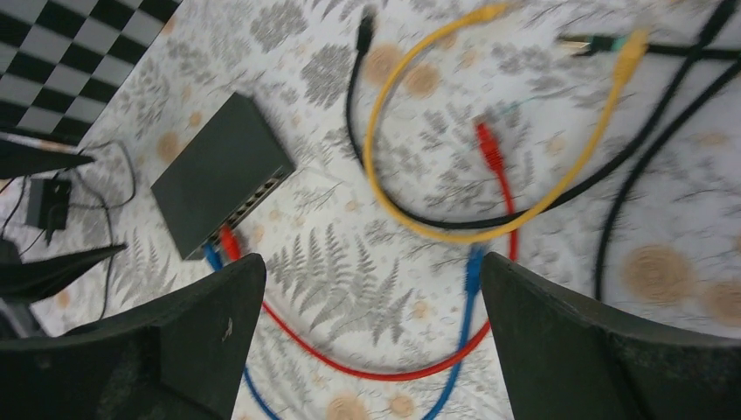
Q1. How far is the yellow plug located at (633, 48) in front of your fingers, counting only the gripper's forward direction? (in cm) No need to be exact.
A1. It's 16 centimeters.

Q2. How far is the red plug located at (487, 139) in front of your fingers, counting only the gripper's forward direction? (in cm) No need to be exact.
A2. It's 14 centimeters.

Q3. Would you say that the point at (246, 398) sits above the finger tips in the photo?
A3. No.

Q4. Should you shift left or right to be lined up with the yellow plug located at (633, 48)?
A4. Right for the yellow plug located at (633, 48).

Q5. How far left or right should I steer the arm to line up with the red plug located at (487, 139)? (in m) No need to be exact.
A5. Should be 0.09 meters to the right.

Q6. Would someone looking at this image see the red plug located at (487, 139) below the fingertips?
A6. No.

